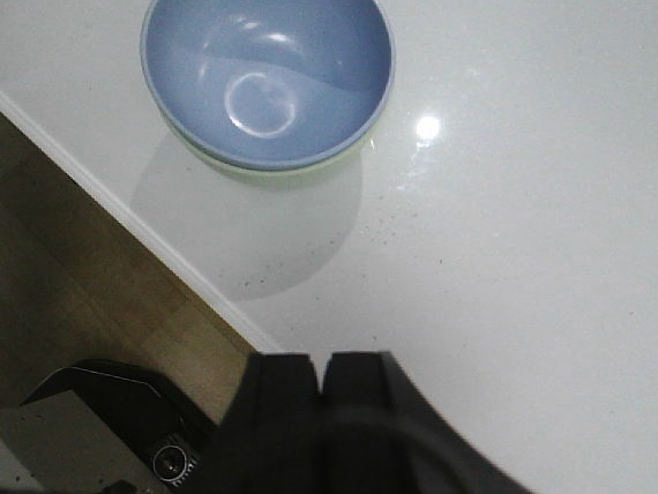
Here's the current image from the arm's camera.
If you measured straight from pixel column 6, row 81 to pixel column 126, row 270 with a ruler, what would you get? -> 792 millimeters.
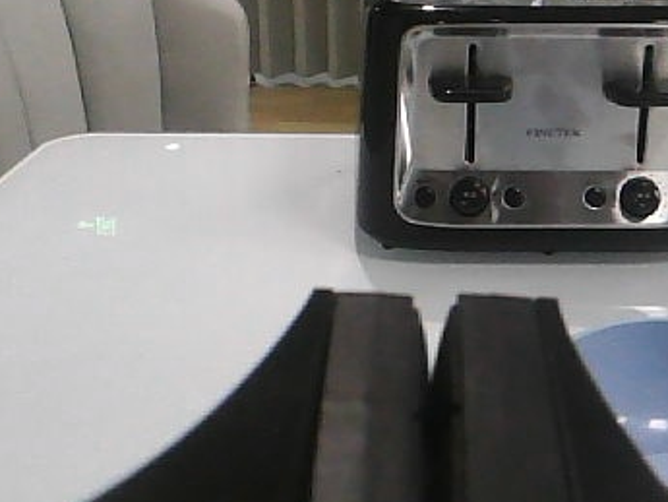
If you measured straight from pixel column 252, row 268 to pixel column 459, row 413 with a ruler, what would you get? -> 559 millimeters.
